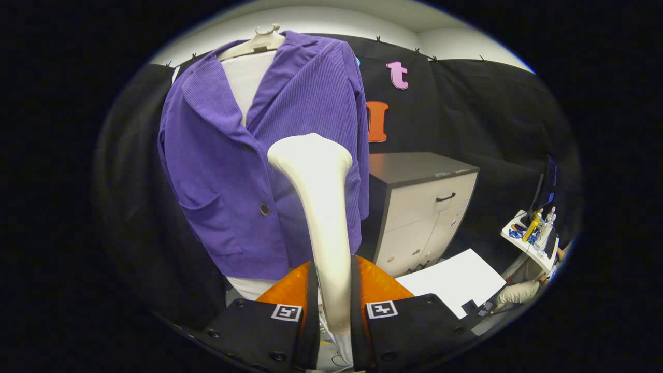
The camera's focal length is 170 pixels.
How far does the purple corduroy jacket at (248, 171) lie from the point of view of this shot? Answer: Somewhere near 262 millimetres.
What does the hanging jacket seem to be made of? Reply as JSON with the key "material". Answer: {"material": "corduroy"}
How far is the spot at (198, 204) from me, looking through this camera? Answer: Approximately 243 millimetres.
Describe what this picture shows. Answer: A gripper holds a pale, long-handled tool in front of a hanging purple jacket, with a cabinet and black curtains behind.
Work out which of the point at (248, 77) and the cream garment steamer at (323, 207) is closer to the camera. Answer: the cream garment steamer
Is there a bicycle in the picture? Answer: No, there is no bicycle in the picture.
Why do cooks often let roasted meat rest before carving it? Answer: Resting helps the meat hold on to its juices when it is cut.
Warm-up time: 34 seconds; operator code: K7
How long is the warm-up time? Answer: The warm-up time is 34 seconds.
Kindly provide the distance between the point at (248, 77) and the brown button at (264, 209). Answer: Looks like 295 millimetres.
